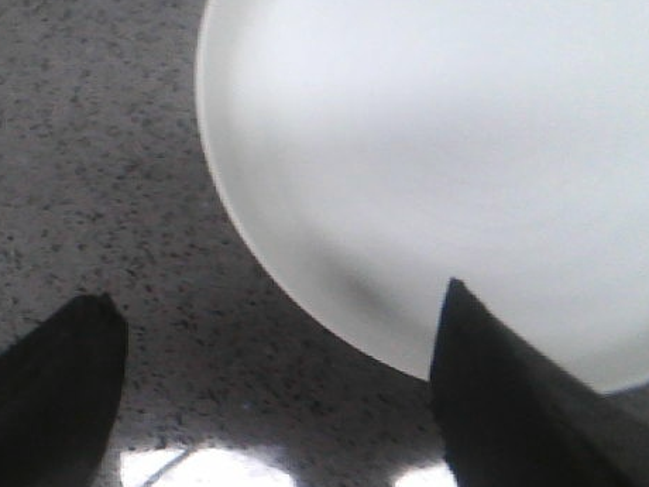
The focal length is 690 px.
The white plate at (462, 109) has a depth from the camera of 23.1 cm.
Measured from the camera, the point at (594, 160) is 22.8 cm away.
Seen from the camera, the point at (339, 14) lies at a depth of 23.9 cm.
The camera sees the point at (69, 21) at a depth of 23.9 cm.
The point at (624, 133) has a depth from the camera of 22.9 cm.
